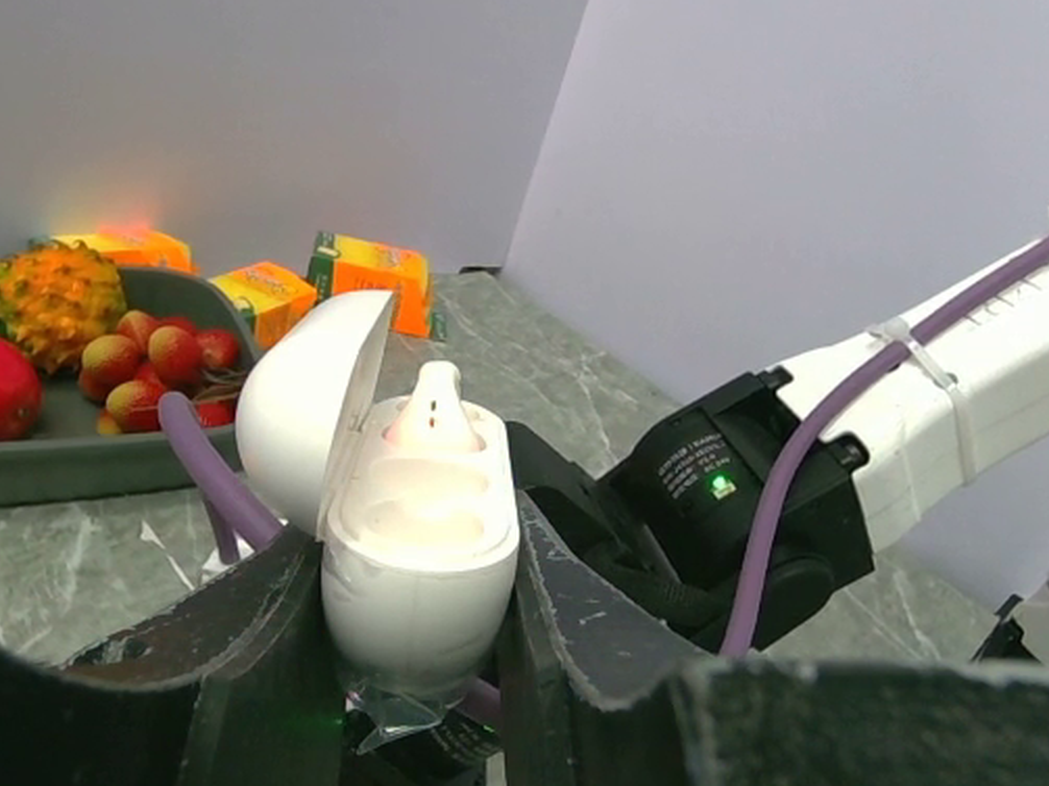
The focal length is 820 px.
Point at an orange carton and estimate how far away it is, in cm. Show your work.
Location: (345, 263)
Opposite edges: (310, 269), (432, 297)
Span in pixels = √((432 - 310)² + (297 - 269)²) = 125 px
Real span ≈ 13.1 cm
Distance from the camera = focal length · real span / span in pixels = 820 · 13.1 / 125 = 85.9 cm
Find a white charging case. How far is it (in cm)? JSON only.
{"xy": [413, 520], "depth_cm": 9.9}
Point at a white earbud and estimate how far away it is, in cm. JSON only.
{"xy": [432, 422], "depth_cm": 12.4}
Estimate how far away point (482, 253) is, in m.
1.118
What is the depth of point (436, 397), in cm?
12.7
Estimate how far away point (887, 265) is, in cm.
78.1
